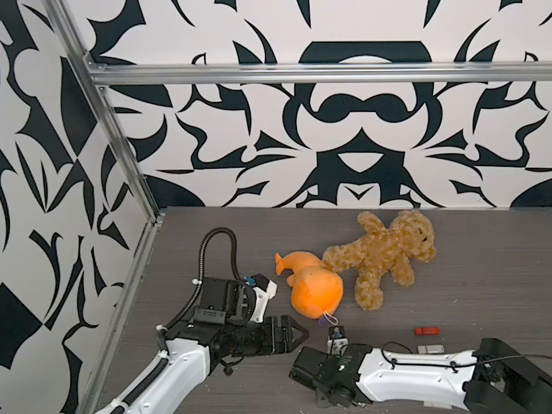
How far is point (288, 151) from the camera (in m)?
1.119
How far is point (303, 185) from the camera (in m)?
1.209
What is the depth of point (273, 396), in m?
0.898
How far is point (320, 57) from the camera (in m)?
0.935
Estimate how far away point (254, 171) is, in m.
1.164
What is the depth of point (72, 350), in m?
0.915
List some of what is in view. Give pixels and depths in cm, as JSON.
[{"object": "brown teddy bear", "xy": [393, 247], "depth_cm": 106.1}]
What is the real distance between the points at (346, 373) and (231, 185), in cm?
72.5
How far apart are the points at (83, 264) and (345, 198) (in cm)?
66.5
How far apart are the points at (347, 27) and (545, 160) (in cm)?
62.5
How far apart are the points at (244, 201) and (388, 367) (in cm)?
78.3
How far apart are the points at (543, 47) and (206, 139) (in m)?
0.792
